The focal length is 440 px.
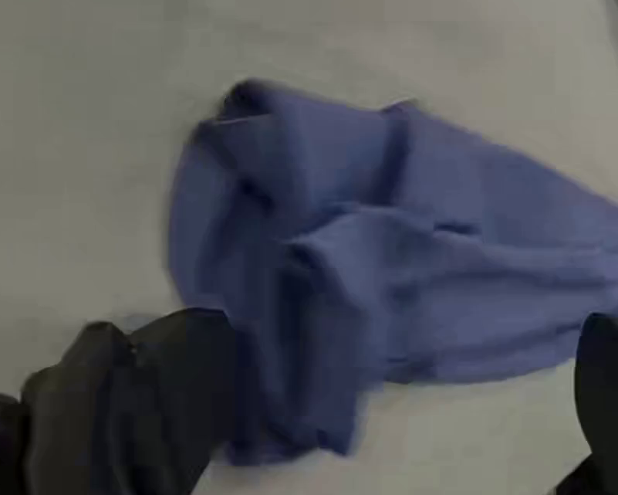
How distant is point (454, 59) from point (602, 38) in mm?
648

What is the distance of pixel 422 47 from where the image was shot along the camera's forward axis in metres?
0.26

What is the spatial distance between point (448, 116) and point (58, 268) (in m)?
0.24

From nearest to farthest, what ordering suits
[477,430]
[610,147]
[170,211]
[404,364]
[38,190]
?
[38,190] → [170,211] → [404,364] → [477,430] → [610,147]

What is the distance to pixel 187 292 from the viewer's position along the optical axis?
0.522 feet

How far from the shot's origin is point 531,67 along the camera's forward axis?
0.38 m

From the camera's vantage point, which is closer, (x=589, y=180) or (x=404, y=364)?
(x=404, y=364)

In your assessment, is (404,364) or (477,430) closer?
(404,364)

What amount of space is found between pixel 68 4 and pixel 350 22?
5.88 inches

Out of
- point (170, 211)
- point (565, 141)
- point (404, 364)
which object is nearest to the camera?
point (170, 211)

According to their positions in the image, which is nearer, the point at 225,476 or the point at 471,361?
the point at 225,476

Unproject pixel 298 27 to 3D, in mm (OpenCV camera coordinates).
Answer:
(-8, -105, 196)

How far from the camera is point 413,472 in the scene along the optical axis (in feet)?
0.72

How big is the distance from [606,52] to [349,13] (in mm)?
729

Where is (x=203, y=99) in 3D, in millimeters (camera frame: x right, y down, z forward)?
(-43, -56, 165)

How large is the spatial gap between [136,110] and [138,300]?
65 mm

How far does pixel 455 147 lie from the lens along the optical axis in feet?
0.81

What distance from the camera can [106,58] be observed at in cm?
14.1

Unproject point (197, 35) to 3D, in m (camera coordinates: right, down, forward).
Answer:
(-0.049, -0.082, 0.163)

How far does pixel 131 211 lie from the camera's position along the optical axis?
5.79 inches

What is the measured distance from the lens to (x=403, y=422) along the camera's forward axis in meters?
0.22

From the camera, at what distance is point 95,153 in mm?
139

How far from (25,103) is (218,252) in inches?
3.41
